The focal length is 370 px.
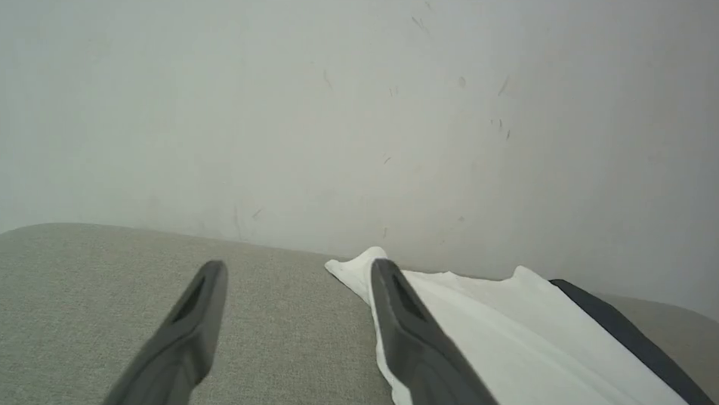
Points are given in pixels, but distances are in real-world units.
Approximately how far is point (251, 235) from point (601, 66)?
1.999 feet

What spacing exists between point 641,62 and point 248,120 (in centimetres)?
59.8

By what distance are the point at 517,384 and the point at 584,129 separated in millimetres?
460

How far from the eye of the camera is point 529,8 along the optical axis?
1.826ft

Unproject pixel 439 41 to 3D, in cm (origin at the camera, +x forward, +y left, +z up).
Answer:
(55.7, -11.1, 23.0)

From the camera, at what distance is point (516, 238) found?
702 mm

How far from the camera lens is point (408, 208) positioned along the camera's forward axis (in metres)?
0.656

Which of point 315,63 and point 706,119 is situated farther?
point 706,119

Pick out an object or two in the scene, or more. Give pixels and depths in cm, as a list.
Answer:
- garment [512, 353]: 37.3 cm

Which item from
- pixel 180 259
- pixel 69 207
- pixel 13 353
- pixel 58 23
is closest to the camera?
pixel 13 353

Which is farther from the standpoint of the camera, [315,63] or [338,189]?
[338,189]

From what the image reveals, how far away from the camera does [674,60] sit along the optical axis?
611 mm

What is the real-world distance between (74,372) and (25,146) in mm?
501

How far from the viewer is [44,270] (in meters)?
0.345

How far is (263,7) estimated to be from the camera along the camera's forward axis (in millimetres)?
511

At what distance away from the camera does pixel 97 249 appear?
405 mm

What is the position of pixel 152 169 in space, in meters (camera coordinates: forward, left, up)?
(0.580, 0.342, 0.055)

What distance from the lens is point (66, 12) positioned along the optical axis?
1.570 feet
